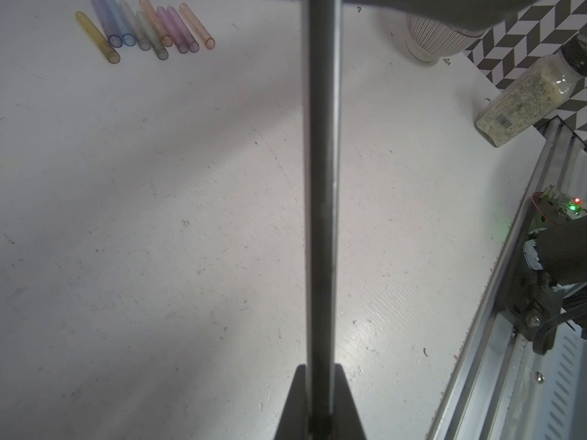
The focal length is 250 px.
<question>Is point [229, 181] more in the foreground than the spice jar at [527, 96]? Reply YES or NO.</question>
<answer>YES</answer>
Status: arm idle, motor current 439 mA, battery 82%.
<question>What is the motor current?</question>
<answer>439 mA</answer>
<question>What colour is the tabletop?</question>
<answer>White or pale grey</answer>
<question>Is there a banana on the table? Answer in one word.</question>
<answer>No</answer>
<question>distance camera point [481, 421]
Round it.</question>
<answer>approx. 20 cm</answer>
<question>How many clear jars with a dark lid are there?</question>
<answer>There is one clear jar with a dark lid.</answer>
<question>Distance from camera: which is greater, point [574, 213] or point [269, 425]?</question>
<answer>point [574, 213]</answer>
